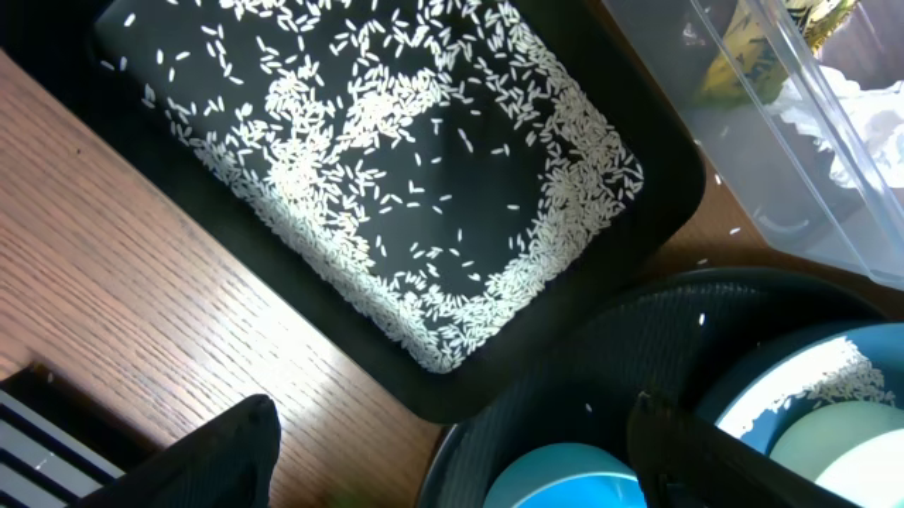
Input: on the wrist cam picture how far up or down is the black tray @ (45,40) from where the fingers aim
Output: Up 6.9 cm.
Input: Is the black tray @ (45,40) sitting left or right of the fingertips?
Output: Left.
Input: I need the approach-axis distance from the fingertips to the black tray @ (45,40).
Output: About 14.3 cm.
